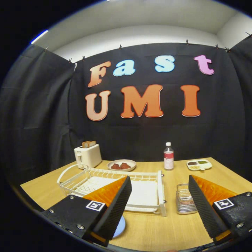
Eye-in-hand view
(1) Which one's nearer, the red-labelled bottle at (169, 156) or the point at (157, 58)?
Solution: Should be the red-labelled bottle at (169, 156).
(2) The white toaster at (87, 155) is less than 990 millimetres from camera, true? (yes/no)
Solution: Yes.
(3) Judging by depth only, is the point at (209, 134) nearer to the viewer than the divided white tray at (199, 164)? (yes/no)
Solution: No.
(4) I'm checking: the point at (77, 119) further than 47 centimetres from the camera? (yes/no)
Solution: Yes.
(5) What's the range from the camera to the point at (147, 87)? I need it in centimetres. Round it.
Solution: Maybe 88 centimetres.
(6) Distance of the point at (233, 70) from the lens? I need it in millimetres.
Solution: Roughly 547 millimetres from the viewpoint.
